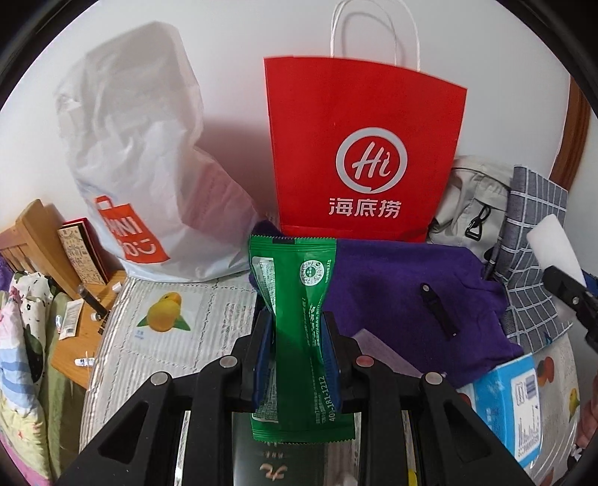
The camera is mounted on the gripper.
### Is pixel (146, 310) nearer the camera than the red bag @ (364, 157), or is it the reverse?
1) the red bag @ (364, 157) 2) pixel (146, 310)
1

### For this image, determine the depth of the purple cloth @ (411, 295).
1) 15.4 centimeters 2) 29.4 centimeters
2

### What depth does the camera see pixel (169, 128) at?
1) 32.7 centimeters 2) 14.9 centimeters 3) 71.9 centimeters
2

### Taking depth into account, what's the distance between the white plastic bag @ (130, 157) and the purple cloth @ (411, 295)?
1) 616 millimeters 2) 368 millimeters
2

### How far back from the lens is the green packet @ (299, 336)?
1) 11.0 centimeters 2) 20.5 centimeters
1

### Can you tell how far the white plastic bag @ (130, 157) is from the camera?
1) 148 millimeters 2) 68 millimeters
1

